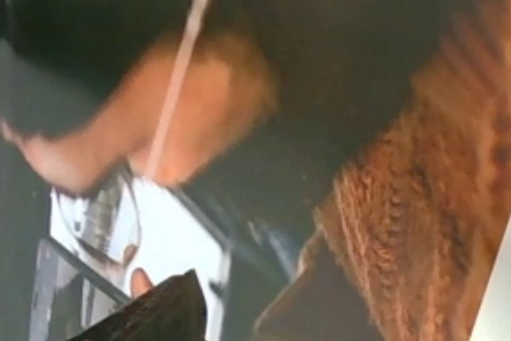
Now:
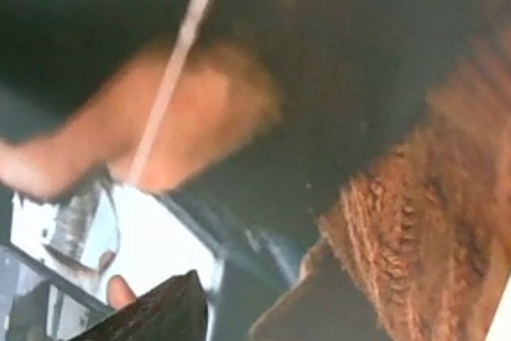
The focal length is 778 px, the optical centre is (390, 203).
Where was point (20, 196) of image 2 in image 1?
[57, 191]
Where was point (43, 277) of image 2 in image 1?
[78, 270]
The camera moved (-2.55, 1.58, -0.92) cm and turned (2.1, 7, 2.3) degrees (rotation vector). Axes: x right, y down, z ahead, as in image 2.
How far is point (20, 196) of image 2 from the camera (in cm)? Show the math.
Same point in image 1: (57, 191)
Lens distortion: small
Corrected for the turn = (57, 191) rotated by (-2.1, -7, -2.3) degrees = (-62, 236)
Shift in x = -62 - 20 = -82 px
Pixels from centre = -62 - 390 = -452 px
Depth = (focal length * move right - pixels from centre * move ahead) / shift = (778 * (-2.55) - (-452) * (-0.92)) / (-82) = (-1983.9 - 415.84) / (-82) = -2399.74 / (-82) = 29.3 cm
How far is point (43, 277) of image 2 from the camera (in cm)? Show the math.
Same point in image 1: (78, 270)
Lens distortion: small
Corrected for the turn = (78, 270) rotated by (-2.1, -7, -2.3) degrees = (-36, 319)
Shift in x = -36 - 43 = -79 px
Pixels from centre = -36 - 390 = -426 px
Depth = (focal length * move right - pixels from centre * move ahead) / shift = (778 * (-2.55) - (-426) * (-0.92)) / (-79) = (-1983.9 - 391.92) / (-79) = -2375.82 / (-79) = 30.1 cm
